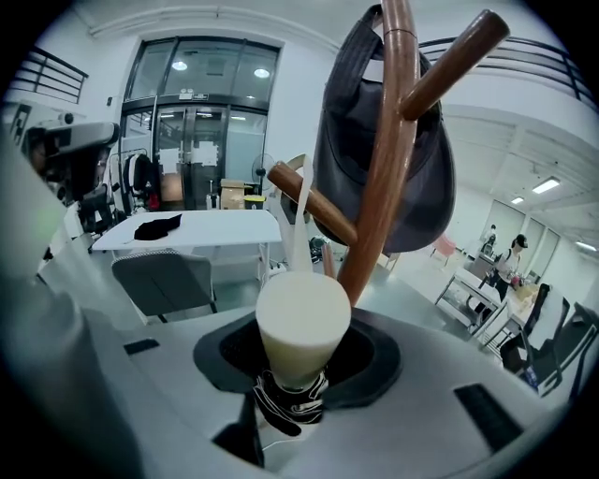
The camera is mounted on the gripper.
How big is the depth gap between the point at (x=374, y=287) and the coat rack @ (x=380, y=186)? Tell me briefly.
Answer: Roughly 1.60 metres.
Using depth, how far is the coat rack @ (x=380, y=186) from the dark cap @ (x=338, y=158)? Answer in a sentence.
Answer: The distance is about 0.07 metres.
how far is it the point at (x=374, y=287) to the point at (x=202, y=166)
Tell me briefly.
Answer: Looks like 3.94 metres.
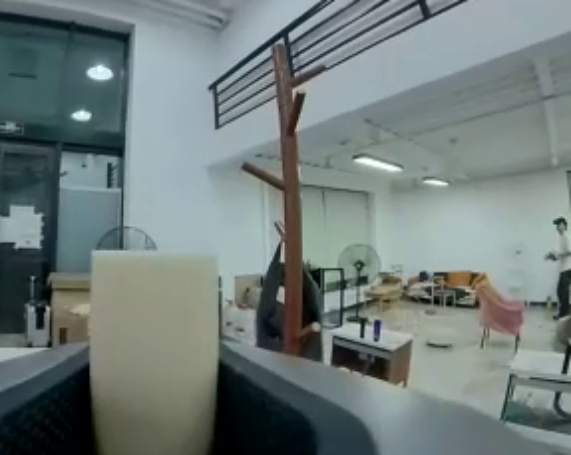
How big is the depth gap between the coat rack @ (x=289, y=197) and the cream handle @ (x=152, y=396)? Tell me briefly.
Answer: Roughly 0.49 metres.
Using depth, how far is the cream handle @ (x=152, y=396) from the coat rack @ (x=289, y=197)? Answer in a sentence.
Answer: The distance is about 0.50 metres.
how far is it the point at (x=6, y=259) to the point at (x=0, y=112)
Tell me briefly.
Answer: Looks like 1.86 metres.
